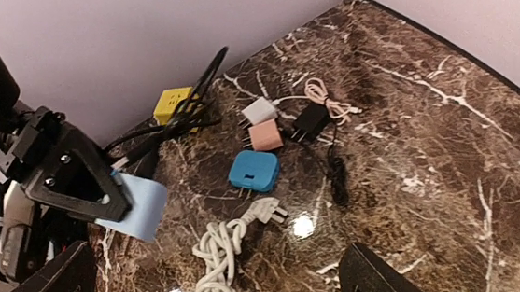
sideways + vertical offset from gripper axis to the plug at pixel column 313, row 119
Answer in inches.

5.3 inches right / 5.1 inches down.

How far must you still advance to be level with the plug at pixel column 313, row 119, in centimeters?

33.2 centimeters.

